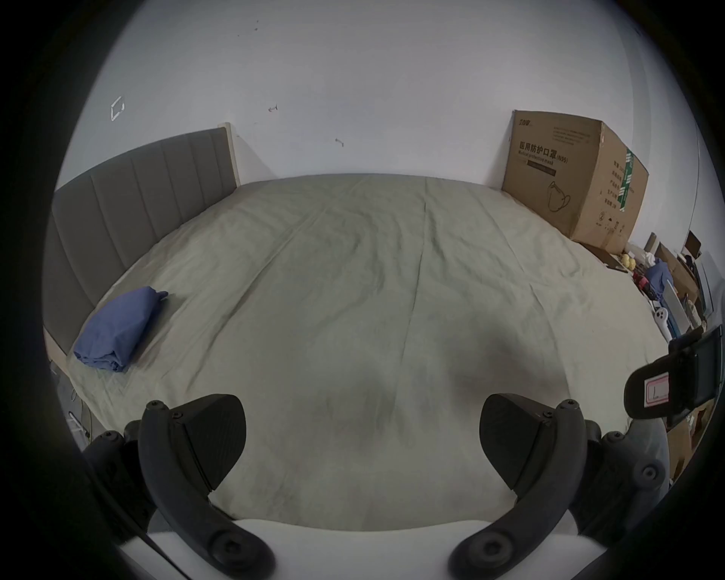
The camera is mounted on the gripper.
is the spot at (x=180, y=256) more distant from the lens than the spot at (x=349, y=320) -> Yep
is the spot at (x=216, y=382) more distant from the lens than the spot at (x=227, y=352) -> Nope
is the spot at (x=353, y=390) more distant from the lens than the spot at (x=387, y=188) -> Nope
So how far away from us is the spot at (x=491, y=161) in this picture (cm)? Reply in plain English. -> About 90.1 cm.
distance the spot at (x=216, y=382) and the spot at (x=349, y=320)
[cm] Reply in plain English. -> The distance is about 18.0 cm.
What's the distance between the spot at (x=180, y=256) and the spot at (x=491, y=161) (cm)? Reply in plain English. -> Around 141.2 cm, point to point.
